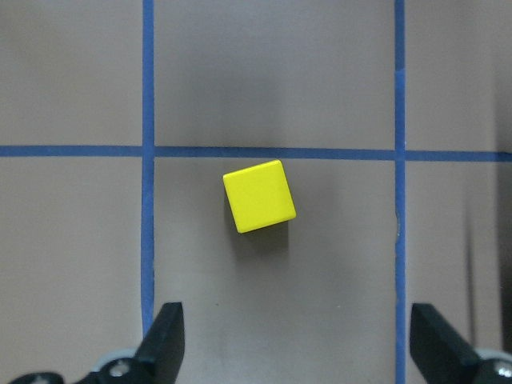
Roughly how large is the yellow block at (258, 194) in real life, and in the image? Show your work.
Actual size ~ 4.9 cm
Edge pixels: (251, 167), (267, 226)
Size in pixels = sqrt((267 - 251)**2 + (226 - 167)**2) = 61 px
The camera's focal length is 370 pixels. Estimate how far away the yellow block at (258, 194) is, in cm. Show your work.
Depth = focal length * actual size / size in pixels = 370 * 4.9 / 61 = 29.7 cm
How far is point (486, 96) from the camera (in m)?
0.355
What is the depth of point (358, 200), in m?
0.345
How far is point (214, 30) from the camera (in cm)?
34.0
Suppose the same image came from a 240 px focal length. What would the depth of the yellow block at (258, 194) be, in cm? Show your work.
Depth = focal length * actual size / size in pixels = 240 * 4.9 / 61 = 19.3 cm
